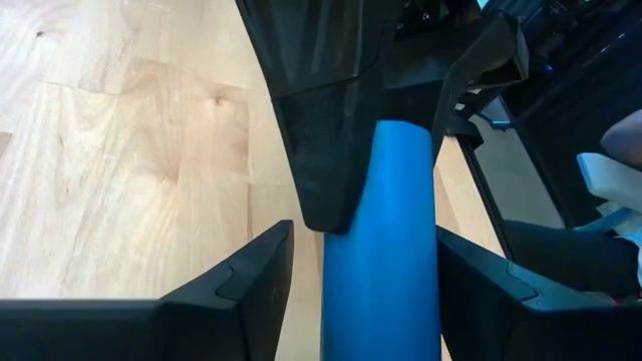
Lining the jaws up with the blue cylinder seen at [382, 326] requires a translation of 3 mm right and 0 mm down.
